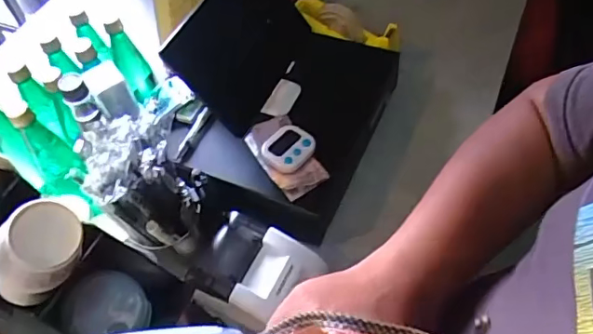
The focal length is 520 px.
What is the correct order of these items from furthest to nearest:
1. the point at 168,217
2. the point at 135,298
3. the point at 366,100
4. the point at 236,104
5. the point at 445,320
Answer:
the point at 366,100
the point at 236,104
the point at 168,217
the point at 135,298
the point at 445,320

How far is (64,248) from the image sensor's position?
0.444 m

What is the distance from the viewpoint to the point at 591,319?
10.35 inches

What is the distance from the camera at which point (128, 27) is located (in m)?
1.293

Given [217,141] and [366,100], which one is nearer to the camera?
[217,141]

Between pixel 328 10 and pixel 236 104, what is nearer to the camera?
pixel 236 104

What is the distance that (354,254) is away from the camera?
2.486ft

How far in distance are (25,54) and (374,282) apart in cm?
170.2

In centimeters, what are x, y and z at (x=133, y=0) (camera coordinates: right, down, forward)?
(-38.7, -39.5, 122.5)

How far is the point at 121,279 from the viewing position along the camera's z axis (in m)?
0.592

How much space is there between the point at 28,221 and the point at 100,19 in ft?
3.332

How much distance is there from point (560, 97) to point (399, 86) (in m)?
0.472

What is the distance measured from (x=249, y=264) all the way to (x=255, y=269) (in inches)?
0.48

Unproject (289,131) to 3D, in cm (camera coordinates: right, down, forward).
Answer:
(-1.1, -5.0, 73.8)

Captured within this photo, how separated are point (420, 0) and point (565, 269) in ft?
3.279

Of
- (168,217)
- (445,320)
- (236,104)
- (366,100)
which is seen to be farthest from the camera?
(366,100)

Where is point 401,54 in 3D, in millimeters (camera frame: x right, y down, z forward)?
(175, -188, 870)

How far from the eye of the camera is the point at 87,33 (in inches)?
31.52

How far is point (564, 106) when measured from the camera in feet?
1.368

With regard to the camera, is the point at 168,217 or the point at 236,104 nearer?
the point at 168,217

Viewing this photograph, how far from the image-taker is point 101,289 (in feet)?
1.894

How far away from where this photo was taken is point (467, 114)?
91.4cm

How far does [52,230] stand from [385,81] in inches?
23.20
